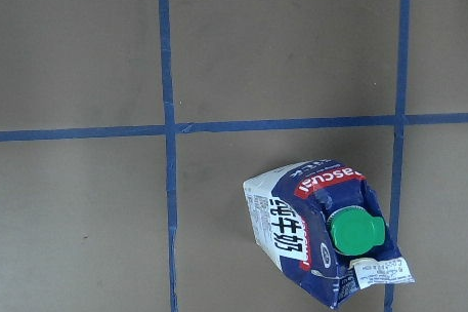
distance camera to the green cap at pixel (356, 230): 31.4 cm
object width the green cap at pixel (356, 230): 3.5 cm
